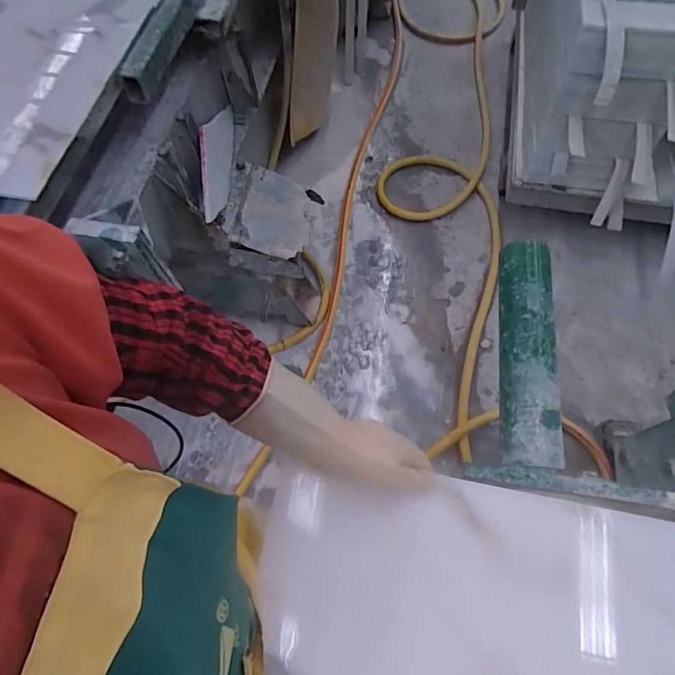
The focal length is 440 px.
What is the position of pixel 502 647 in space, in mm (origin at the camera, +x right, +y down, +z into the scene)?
(165, 310, 445)

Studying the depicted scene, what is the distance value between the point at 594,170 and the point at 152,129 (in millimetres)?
1143

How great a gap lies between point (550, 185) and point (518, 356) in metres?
0.876

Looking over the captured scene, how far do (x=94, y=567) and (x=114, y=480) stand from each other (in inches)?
1.60

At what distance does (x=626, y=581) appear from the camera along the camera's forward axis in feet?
1.536

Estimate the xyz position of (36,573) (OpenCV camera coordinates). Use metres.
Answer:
(-0.134, 0.105, 0.198)

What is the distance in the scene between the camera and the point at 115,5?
0.901 meters

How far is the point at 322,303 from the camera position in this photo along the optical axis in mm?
1432

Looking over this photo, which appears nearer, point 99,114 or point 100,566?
point 100,566

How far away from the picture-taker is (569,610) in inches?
17.70

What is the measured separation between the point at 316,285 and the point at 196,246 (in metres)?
0.425

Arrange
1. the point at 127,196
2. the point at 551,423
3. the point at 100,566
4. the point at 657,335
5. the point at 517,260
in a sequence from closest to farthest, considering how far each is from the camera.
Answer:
the point at 100,566 → the point at 551,423 → the point at 517,260 → the point at 127,196 → the point at 657,335

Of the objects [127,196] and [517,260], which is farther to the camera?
[127,196]

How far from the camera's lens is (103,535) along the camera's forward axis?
0.223 meters

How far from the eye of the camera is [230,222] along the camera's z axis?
111.7cm

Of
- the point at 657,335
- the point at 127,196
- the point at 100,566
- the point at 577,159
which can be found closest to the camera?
the point at 100,566

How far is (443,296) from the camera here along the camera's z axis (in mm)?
1457

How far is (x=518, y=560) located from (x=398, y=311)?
40.67 inches

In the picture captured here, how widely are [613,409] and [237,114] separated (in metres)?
1.366

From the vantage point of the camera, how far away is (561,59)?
116.0 centimetres

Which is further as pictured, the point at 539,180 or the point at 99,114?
the point at 539,180

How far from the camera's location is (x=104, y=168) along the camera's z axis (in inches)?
35.61

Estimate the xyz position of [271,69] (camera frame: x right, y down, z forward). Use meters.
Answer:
(-0.196, -0.790, 1.307)
